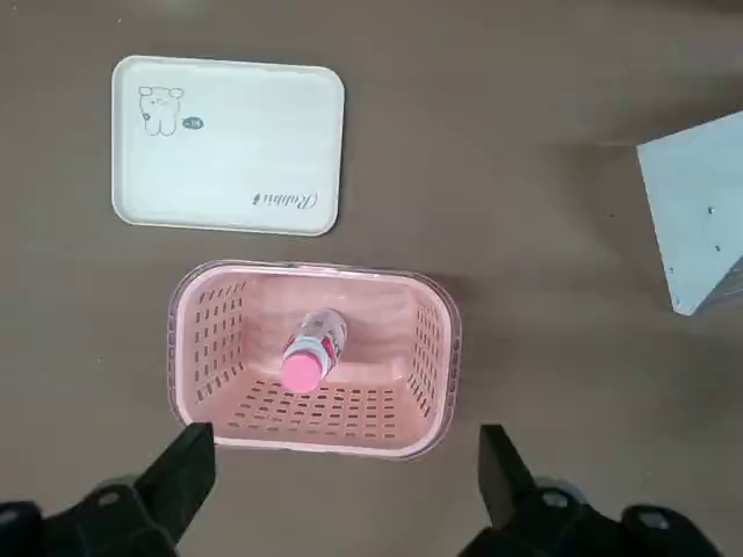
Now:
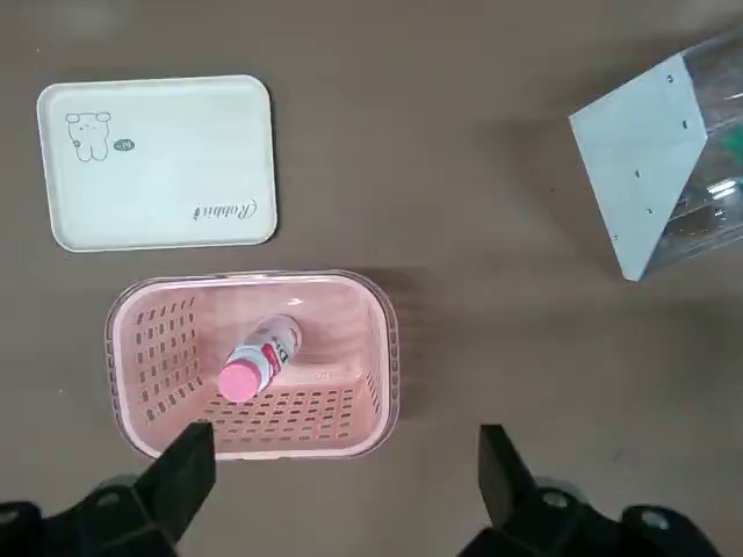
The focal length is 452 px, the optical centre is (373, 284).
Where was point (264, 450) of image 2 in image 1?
[311, 443]
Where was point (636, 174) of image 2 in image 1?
[709, 211]
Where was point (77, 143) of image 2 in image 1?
[146, 116]
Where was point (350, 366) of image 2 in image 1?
[390, 367]
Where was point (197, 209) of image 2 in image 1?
[258, 195]
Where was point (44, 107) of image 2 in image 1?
[119, 77]
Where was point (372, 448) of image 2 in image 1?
[421, 451]
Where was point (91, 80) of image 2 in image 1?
[169, 56]
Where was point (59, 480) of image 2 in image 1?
[87, 449]
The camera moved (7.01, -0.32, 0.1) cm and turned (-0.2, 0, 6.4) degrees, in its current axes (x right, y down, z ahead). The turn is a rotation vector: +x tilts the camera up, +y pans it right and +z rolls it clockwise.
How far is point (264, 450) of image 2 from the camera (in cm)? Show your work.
In image 1: (311, 443)
Lens distortion: small
Corrected for the turn = (311, 443) rotated by (0.2, 0, -6.4) degrees = (329, 447)
Shift in x = 329 - 264 = 65 px
Pixels from centre = 329 - 373 = -44 px
Depth = (focal length * move right - pixels from centre * move ahead) / shift = (452 * 7.01 - (-44) * 0.1) / 65 = (3168.52 - (-4.4)) / 65 = 3172.92 / 65 = 48.8 cm
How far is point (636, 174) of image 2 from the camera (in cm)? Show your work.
In image 1: (709, 211)
Lens distortion: small
Corrected for the turn = (709, 211) rotated by (0.2, 0, -6.4) degrees = (699, 172)
Shift in x = 699 - 636 = 63 px
Pixels from centre = 699 - 373 = 326 px
Depth = (focal length * move right - pixels from centre * move ahead) / shift = (452 * 7.01 - 326 * 0.1) / 63 = (3168.52 - 32.6) / 63 = 3135.92 / 63 = 49.8 cm
